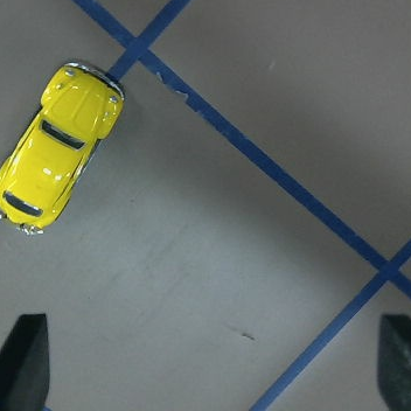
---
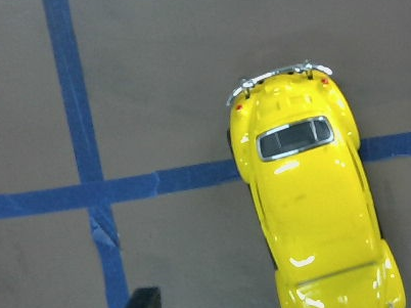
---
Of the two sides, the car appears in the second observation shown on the right.
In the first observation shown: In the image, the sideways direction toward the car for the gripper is left.
